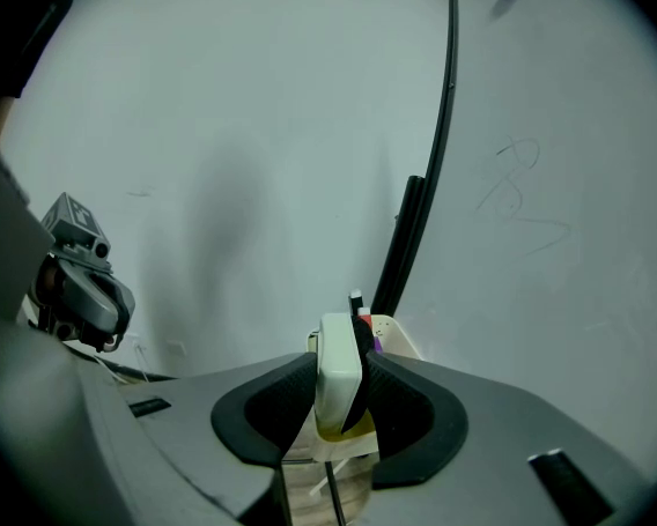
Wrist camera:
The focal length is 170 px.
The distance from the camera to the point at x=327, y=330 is 11.3 centimeters.
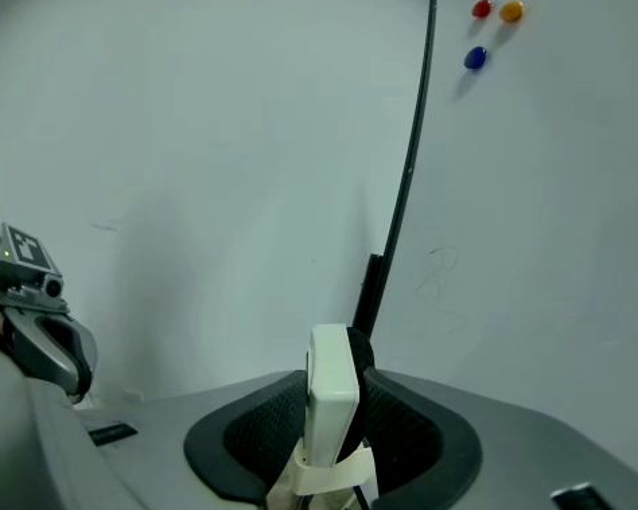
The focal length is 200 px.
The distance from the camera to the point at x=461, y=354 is 12.0 centimeters.
